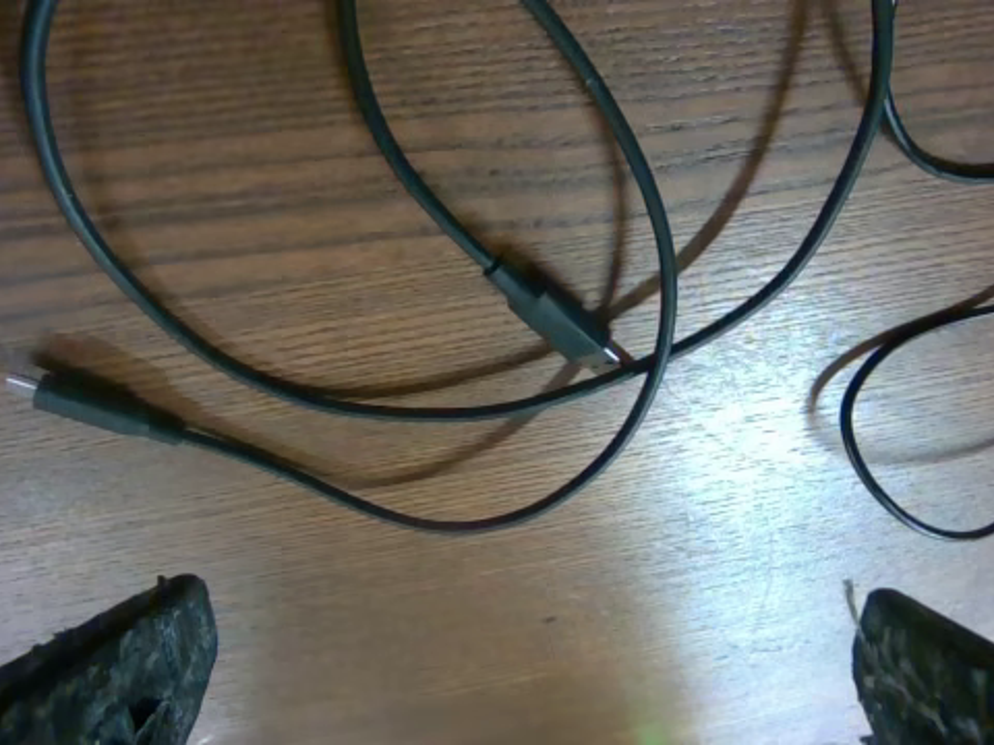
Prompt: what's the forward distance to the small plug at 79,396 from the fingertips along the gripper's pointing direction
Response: approx. 3.1 inches

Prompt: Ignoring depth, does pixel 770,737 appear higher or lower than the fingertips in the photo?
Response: lower

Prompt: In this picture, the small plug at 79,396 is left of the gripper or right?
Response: left

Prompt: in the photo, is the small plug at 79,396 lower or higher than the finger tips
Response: higher

